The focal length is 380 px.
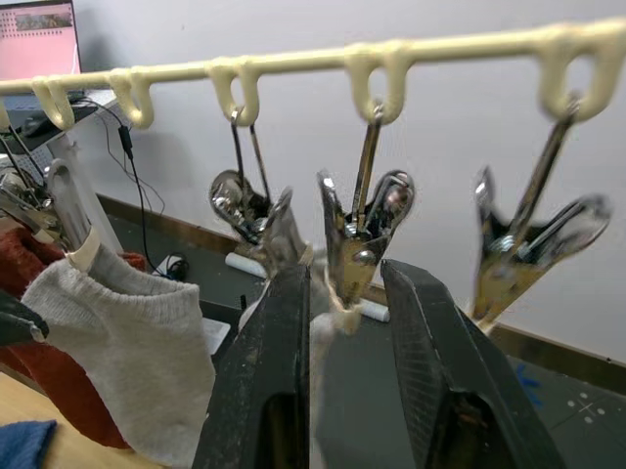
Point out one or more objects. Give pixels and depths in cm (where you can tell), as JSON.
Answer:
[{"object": "metal clip", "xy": [357, 234]}, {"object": "rust red sock", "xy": [34, 270], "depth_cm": 20.1}]

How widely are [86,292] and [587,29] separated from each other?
237mm

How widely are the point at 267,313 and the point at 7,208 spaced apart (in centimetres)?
17.5

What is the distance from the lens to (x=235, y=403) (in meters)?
0.060

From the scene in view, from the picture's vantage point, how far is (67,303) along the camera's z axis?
0.655 ft

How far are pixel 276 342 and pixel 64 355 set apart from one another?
9.55 inches

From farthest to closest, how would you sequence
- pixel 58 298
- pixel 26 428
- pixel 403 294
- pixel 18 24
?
pixel 18 24 > pixel 26 428 > pixel 58 298 > pixel 403 294

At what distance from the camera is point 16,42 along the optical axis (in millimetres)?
1088

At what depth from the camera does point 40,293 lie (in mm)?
191

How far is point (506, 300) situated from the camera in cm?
17.2

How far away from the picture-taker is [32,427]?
0.996 feet

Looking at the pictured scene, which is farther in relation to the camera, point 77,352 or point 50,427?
point 50,427

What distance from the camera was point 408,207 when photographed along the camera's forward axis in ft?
0.495

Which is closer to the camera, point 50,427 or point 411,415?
point 411,415

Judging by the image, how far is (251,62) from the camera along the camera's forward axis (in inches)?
5.58

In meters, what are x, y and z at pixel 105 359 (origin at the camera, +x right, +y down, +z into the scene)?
(-0.125, 0.075, 0.226)

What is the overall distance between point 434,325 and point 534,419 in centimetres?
2.0

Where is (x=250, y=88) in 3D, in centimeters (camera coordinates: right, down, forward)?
(-2.6, -5.9, 15.6)
